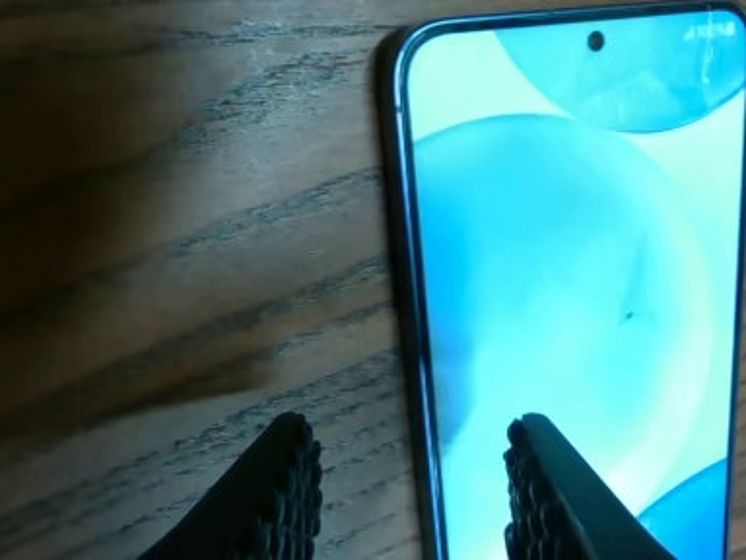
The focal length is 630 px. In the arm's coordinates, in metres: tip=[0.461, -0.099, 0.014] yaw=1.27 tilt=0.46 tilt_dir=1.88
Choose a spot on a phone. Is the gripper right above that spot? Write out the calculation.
Phone: pixel (568, 111)
Spot straight below the gripper: (351, 391)
Offset right in the image ~ 0.038 m
Offset up in the image ~ 0.049 m
Image right, in the arm's axes = (cos(yaw), sin(yaw)) = (cos(1.27), sin(1.27)) = (0.296, 0.955)
Image up, in the arm's axes = (-sin(yaw), cos(yaw)) = (-0.955, 0.296)
Move = offset right * image right + offset up * image up = 0.038 * (0.296, 0.955) + 0.049 * (-0.955, 0.296) = (-0.036, 0.051) m
Goal = tip + move = (0.461, -0.099) + (-0.036, 0.051) = (0.425, -0.048) m
Distance to move = sqrt((-0.036)**2 + 0.051**2) = 0.062 m
Lined up (within 0.02 m)? 0.062 >= 0.02, so no
